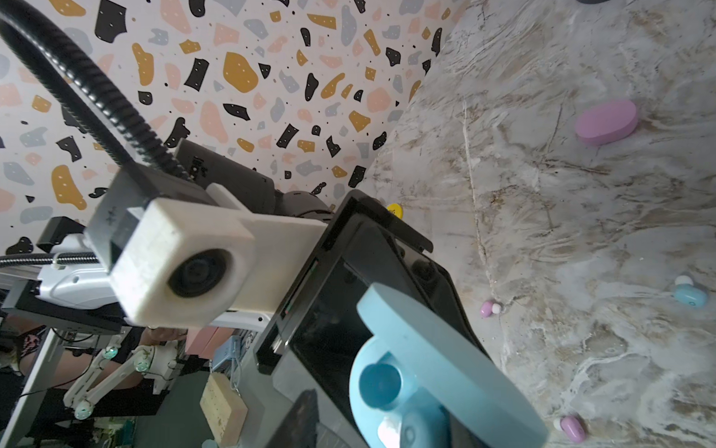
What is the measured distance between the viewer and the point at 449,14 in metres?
0.702

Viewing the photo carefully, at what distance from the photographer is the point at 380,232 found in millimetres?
133

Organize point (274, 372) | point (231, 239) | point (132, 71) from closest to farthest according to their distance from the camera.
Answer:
point (231, 239), point (274, 372), point (132, 71)

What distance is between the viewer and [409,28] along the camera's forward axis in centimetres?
68.5

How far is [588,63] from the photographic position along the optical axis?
0.399m

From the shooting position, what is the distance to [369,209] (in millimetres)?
154

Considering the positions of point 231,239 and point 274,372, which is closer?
point 231,239

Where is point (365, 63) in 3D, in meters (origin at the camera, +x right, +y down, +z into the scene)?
(0.019, -0.327, 0.682)

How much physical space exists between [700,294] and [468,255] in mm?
242

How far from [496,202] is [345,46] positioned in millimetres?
444

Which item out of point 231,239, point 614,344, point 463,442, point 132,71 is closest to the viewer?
point 463,442

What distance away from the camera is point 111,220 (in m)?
0.105

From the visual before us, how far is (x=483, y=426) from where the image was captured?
0.066m

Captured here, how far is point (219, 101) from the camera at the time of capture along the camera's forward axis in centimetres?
61.8

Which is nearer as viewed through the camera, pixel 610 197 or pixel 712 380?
pixel 712 380

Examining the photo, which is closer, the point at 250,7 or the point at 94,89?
the point at 94,89

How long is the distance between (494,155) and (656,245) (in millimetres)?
236

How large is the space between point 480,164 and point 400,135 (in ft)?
0.774

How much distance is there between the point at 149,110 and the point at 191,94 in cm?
7.4

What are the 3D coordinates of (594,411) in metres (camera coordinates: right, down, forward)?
(0.232, 0.170, 0.277)

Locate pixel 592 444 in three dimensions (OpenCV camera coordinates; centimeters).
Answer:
(22.4, 19.6, 27.1)

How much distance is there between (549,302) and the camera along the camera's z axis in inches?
13.36

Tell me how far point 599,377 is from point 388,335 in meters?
0.329
